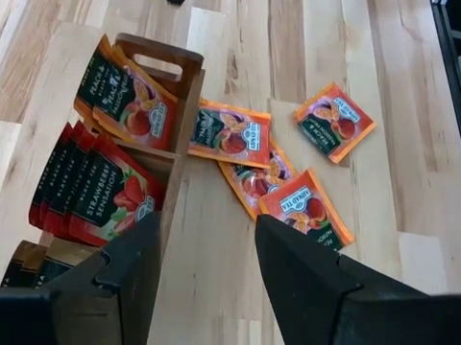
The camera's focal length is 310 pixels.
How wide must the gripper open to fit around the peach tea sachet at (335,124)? ~6.5cm
